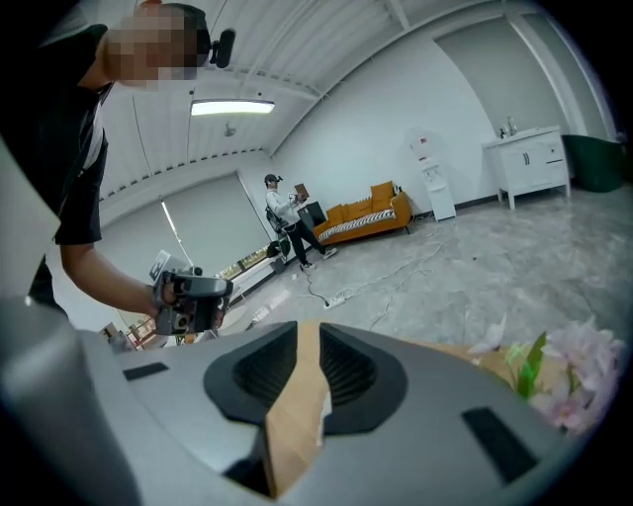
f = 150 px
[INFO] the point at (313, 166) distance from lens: 3.0 m
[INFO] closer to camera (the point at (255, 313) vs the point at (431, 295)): The point at (431, 295)
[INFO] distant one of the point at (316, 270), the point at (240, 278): The point at (240, 278)
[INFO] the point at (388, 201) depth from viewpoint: 2.2 m
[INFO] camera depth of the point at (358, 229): 2.3 m
